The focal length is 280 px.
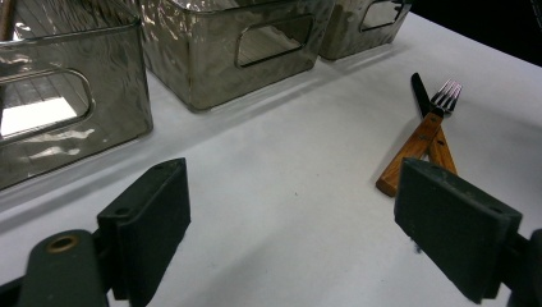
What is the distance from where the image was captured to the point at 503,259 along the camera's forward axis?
0.06 m

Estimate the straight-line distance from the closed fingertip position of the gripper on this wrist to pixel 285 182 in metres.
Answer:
0.07

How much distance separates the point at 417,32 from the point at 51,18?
0.48m

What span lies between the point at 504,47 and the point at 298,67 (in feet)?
1.45

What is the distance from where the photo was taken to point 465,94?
0.32 meters

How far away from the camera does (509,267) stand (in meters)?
0.06

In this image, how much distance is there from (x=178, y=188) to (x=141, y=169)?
0.10 meters

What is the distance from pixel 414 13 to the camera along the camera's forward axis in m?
0.54

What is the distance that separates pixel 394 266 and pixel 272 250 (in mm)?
71

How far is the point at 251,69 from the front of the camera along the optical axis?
0.729 feet

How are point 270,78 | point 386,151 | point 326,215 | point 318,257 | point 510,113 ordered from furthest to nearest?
1. point 510,113
2. point 270,78
3. point 386,151
4. point 326,215
5. point 318,257

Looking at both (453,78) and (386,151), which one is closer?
(386,151)

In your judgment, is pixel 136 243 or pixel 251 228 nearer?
pixel 136 243

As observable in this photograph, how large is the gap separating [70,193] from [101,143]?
33 millimetres

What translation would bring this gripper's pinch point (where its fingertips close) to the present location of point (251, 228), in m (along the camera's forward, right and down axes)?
(0.045, -0.021, 0.035)

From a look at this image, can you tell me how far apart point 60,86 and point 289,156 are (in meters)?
0.18

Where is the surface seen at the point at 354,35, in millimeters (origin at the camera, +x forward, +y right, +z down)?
(304, 92, -130)

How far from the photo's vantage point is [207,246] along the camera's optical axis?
0.15 metres

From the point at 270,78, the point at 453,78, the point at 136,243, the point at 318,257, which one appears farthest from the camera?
the point at 453,78

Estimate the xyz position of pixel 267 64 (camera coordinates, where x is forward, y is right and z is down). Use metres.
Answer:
(0.233, -0.003, -0.075)

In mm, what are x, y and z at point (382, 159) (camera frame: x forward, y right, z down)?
(219, 88, 4)

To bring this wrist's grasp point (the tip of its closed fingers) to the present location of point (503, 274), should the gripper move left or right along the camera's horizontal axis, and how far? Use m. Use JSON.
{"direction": "right", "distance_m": 0.045}

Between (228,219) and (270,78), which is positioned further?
(270,78)

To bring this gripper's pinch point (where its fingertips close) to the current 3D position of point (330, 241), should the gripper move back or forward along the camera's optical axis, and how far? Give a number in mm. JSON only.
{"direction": "forward", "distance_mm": 48}

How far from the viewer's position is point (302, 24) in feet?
0.81

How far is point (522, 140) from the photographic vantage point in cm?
27.5

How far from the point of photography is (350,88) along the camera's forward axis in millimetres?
283
